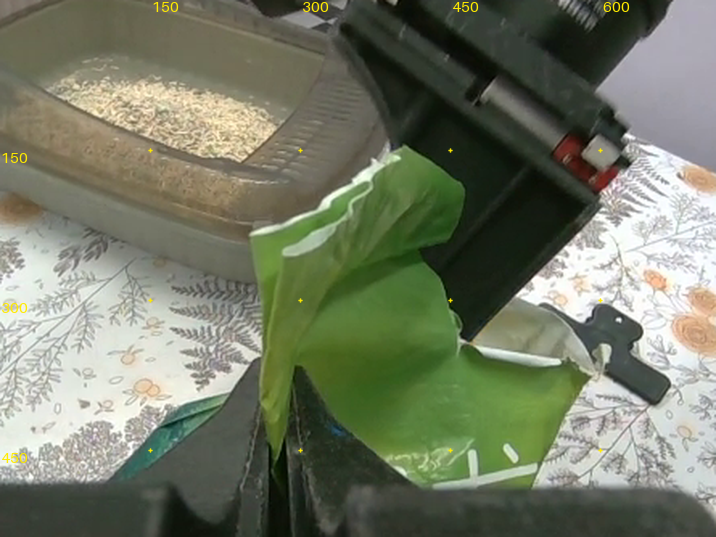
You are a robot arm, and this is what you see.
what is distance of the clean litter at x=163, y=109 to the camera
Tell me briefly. Close to 53.7 centimeters.
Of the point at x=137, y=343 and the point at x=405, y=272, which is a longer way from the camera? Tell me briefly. Farther: the point at x=137, y=343
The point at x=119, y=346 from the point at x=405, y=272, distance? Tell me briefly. My estimate is 27.4 centimeters.
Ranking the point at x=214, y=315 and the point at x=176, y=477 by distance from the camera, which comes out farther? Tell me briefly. the point at x=214, y=315
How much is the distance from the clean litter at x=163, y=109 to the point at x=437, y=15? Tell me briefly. Just about 39.6 centimeters.
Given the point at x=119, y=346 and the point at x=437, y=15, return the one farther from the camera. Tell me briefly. It's the point at x=119, y=346.
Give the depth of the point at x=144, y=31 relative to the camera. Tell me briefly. Somewhere near 61.5 centimeters.
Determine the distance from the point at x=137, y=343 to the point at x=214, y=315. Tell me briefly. They're about 5.6 centimeters apart.
